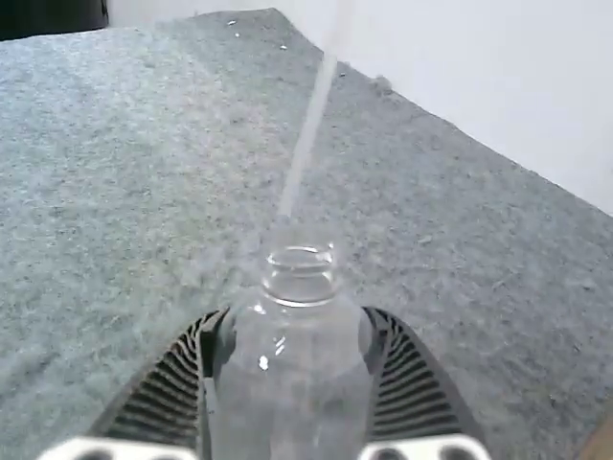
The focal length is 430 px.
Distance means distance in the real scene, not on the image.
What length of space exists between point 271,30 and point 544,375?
0.438 metres

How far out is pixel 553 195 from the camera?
0.371m

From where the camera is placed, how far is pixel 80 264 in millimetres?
258

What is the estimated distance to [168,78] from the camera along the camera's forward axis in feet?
1.312

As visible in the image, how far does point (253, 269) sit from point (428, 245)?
124mm

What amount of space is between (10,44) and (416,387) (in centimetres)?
49.1

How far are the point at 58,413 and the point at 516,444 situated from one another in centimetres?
22.6

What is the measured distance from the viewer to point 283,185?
12.73 inches

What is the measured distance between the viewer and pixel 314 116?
1.285ft

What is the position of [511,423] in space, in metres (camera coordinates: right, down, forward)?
(0.104, 0.102, 0.229)

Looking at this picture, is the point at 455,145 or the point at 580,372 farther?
the point at 455,145

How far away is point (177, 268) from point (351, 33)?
34.7cm

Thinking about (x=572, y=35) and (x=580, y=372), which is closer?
(x=580, y=372)

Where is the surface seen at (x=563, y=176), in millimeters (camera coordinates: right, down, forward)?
(224, -48, 390)

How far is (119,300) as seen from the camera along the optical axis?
0.804ft

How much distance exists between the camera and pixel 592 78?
1.181 ft

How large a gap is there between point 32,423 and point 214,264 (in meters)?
0.119

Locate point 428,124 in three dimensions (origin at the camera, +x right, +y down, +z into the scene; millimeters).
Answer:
(110, -103, 418)

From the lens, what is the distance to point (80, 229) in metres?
0.274

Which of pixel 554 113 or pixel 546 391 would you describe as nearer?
pixel 546 391

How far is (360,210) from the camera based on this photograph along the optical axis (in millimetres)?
318
